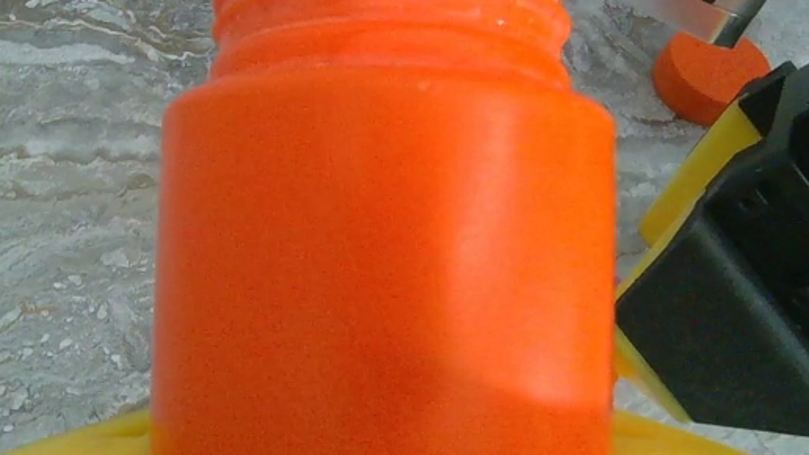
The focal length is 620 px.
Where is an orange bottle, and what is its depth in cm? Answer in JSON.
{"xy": [383, 383], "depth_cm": 5.0}
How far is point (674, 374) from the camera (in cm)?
15.4
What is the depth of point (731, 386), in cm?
14.6
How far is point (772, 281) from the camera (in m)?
0.14
